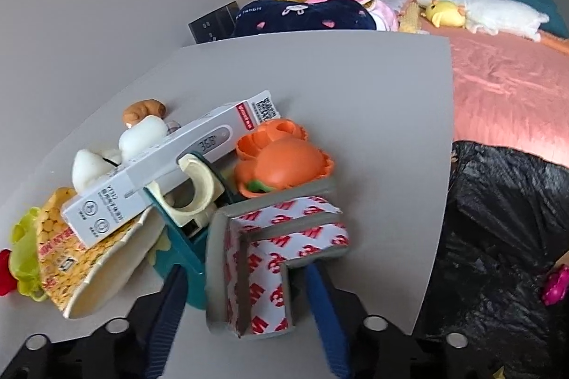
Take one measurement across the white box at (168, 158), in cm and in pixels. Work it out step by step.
Actual size ~ 2.8 cm
Endpoints: (158, 143), (184, 180)
Apparent size = sqrt((184 - 158)**2 + (180 - 143)**2) = 45 px
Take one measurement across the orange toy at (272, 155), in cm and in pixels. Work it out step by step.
Actual size ~ 4.4 cm
Endpoints: (236, 165), (314, 145)
Apparent size = sqrt((314 - 236)**2 + (165 - 145)**2) = 81 px
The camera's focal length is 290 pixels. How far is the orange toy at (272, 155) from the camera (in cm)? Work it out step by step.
Depth = focal length * actual size / apparent size = 290 * 4.4 / 81 = 15.8 cm
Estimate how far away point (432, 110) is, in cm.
17.6
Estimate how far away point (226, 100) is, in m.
0.28
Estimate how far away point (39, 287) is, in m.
0.17
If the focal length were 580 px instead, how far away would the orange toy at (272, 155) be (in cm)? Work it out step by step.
Depth = focal length * actual size / apparent size = 580 * 4.4 / 81 = 31.5 cm
